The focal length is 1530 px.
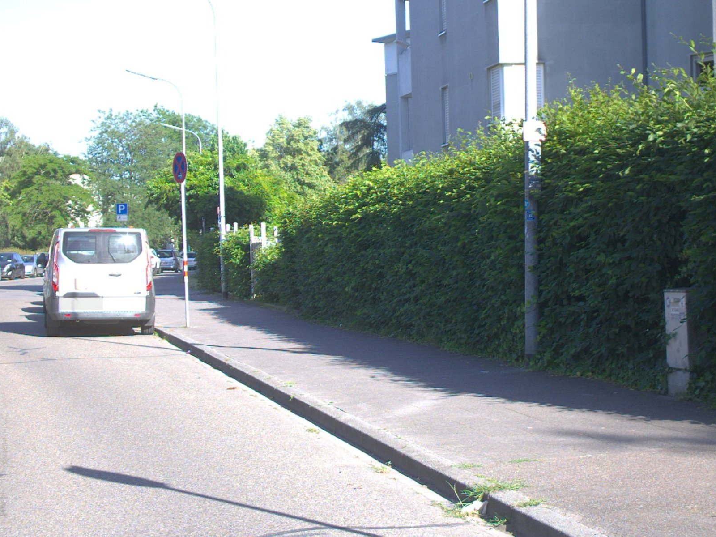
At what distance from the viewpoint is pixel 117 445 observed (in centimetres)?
1180

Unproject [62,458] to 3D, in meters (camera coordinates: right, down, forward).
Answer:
(-2.15, 1.37, 11.15)

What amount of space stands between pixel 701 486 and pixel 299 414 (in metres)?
6.10

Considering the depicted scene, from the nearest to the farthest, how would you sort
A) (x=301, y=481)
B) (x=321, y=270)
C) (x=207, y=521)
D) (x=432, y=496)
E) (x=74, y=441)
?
1. (x=207, y=521)
2. (x=432, y=496)
3. (x=301, y=481)
4. (x=74, y=441)
5. (x=321, y=270)

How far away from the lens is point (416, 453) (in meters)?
10.5

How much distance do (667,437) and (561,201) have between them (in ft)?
18.0

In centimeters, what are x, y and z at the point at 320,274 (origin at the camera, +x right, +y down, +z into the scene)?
(-71, 13, 2906)

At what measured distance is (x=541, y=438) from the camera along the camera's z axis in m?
10.9

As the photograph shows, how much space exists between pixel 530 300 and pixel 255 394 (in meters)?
3.15

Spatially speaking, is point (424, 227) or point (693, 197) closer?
point (693, 197)

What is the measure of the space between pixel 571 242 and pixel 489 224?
9.11 feet

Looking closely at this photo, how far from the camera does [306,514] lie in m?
8.75

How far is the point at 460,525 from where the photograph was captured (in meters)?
8.38

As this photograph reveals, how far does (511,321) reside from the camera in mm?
17515

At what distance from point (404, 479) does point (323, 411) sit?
374 cm

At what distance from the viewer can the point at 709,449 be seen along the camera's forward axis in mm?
10040

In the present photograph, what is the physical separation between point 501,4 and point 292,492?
2558 centimetres

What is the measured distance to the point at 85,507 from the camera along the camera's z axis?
29.7 feet

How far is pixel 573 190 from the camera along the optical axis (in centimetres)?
1552

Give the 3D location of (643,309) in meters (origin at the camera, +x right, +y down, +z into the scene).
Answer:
(2.61, 0.38, 14.07)

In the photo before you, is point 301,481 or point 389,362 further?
point 389,362

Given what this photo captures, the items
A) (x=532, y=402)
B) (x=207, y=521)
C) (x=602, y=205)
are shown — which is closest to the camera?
(x=207, y=521)

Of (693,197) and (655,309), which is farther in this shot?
(655,309)
